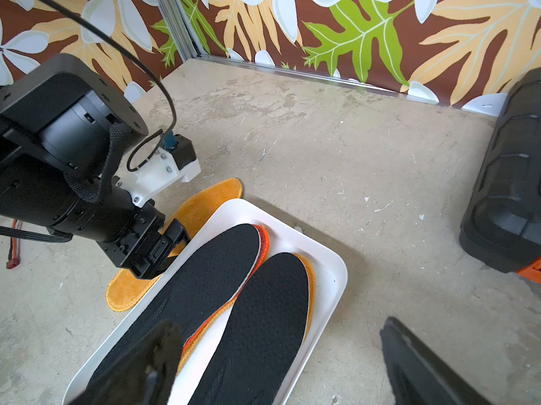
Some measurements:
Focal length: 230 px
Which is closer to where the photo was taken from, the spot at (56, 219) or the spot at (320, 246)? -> Pretty sure it's the spot at (56, 219).
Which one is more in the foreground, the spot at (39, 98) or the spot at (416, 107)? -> Should be the spot at (39, 98).
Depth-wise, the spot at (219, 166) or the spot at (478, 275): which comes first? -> The spot at (478, 275) is closest.
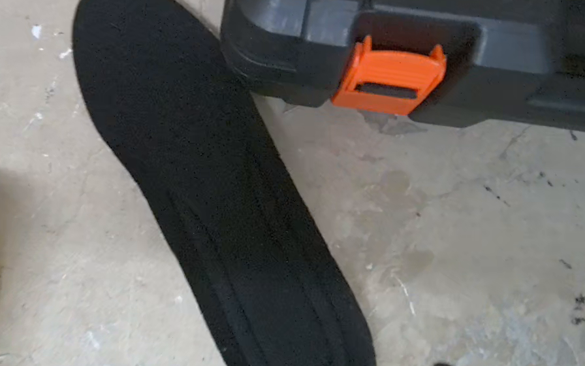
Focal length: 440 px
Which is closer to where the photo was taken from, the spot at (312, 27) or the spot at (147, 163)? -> Pretty sure it's the spot at (312, 27).
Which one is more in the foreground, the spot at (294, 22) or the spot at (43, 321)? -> Should be the spot at (294, 22).
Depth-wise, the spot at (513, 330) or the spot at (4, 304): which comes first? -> The spot at (4, 304) is closest.
